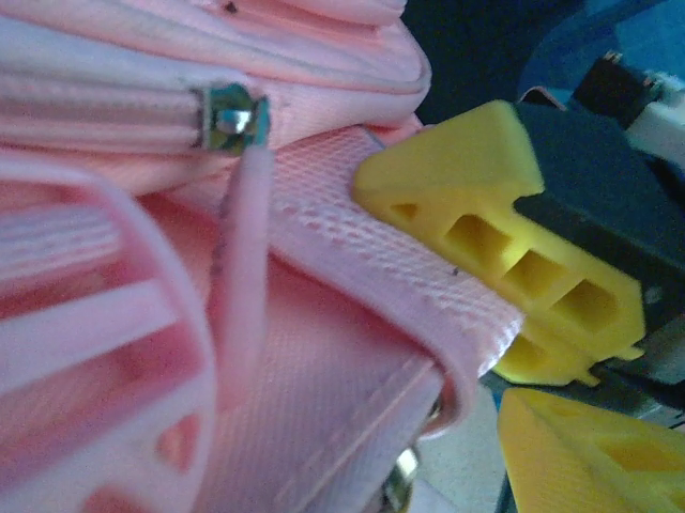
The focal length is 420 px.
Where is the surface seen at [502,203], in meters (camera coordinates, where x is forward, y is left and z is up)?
(0.074, -0.028, 0.009)

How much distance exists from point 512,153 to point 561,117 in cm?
2.9

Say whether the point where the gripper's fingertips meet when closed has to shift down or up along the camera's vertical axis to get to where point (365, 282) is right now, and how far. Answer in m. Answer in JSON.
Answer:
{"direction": "up", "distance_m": 0.030}

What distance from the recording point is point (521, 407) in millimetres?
82

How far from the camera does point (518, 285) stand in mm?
81

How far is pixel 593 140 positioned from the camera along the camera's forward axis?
91 mm

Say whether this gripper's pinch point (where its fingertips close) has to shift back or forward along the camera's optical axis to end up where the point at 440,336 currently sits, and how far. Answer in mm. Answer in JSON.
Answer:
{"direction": "back", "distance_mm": 28}

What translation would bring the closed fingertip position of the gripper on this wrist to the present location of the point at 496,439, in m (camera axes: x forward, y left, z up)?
(0.430, -0.193, -0.199)

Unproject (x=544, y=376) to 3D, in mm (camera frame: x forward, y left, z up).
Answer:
(90, -44, -26)

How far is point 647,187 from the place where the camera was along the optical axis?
0.269 ft

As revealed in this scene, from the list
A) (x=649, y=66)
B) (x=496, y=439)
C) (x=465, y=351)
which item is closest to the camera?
(x=465, y=351)

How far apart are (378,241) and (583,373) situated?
0.051 m

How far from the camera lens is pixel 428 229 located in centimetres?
8.3

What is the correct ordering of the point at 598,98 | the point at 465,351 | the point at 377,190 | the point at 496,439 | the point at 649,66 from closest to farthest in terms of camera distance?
the point at 465,351 → the point at 377,190 → the point at 598,98 → the point at 649,66 → the point at 496,439

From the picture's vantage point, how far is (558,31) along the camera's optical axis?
460 millimetres

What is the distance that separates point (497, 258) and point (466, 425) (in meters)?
0.435

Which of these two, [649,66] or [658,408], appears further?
[649,66]

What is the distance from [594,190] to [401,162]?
0.122 ft

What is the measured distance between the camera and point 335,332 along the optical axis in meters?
0.068

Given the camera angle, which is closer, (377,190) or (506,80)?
(377,190)

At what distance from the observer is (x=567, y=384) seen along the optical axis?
89 millimetres

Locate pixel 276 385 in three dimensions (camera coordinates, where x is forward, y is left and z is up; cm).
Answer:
(6.2, 1.0, -1.9)

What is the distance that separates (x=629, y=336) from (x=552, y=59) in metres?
0.496

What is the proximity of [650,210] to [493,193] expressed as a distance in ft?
0.098

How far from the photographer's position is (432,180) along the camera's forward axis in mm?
81

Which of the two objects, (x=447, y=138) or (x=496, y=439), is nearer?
(x=447, y=138)

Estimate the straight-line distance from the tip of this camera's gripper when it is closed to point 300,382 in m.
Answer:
0.035
